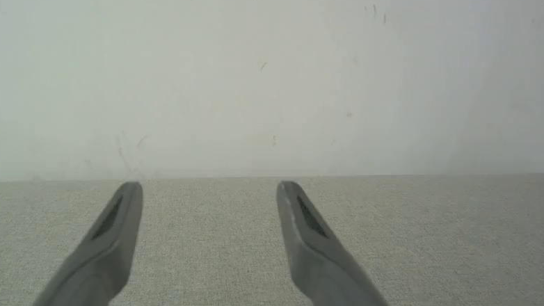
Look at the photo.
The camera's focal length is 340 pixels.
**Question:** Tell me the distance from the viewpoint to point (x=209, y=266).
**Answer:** Around 28.5 cm.

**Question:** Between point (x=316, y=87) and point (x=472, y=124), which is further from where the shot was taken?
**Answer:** point (x=472, y=124)

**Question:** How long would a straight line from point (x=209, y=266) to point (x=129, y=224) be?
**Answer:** Best guess: 21.7 cm.

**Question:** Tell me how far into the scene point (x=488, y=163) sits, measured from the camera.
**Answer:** It's 70.1 cm away.

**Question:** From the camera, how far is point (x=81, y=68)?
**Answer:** 45.8 cm or so.

